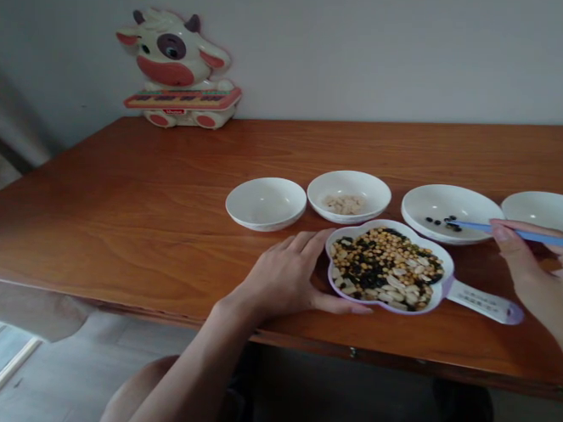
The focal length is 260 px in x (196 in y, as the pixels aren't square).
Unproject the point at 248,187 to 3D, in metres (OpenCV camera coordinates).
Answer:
(-0.051, -0.050, 0.412)

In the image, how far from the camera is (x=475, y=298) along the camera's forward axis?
0.896 ft

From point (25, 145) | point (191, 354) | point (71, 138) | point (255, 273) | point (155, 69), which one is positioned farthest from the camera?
point (71, 138)

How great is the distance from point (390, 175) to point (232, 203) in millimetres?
295

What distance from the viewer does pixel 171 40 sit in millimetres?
499

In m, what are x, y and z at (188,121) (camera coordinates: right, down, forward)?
(-0.244, -0.312, 0.668)

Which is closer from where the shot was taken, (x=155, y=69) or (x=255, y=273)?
(x=255, y=273)

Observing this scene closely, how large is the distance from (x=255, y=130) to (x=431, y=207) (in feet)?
1.582

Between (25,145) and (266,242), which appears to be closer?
(266,242)

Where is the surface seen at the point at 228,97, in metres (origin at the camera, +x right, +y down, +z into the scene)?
(-0.123, -0.348, 0.579)

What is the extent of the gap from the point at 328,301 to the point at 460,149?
47.9 centimetres

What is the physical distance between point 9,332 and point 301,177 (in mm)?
1245

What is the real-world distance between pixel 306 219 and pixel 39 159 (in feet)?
2.260

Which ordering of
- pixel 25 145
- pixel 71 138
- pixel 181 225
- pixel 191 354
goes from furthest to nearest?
pixel 71 138 > pixel 25 145 > pixel 181 225 > pixel 191 354

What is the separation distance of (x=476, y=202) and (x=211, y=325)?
38.2 centimetres

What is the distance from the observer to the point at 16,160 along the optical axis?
23.51 inches

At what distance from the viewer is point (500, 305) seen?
0.874 feet

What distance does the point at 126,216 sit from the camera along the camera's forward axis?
0.473 m

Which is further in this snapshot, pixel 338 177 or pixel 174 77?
pixel 174 77

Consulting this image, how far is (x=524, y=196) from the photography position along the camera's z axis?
0.339m

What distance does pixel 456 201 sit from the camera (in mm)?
362

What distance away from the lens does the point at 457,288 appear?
0.920 feet

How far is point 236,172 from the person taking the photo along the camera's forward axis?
53.0 centimetres
